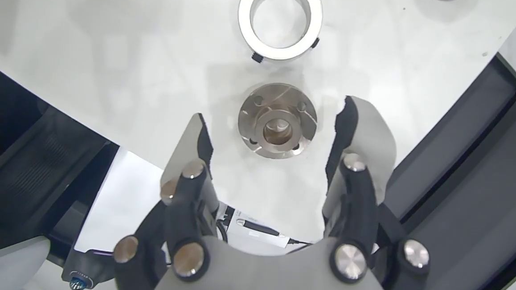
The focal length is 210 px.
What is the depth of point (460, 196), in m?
0.396
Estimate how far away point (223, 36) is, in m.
0.139
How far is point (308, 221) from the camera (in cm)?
18.6
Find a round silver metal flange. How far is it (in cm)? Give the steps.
Pixel: (278, 118)
Edges: (238, 120), (316, 120)
Size in the image = 316 - 238 = 78 px
Physical size ≈ 4.8 cm
Depth = focal length × physical size / size in the image = 210 × 4.8 / 78 = 12.9 cm
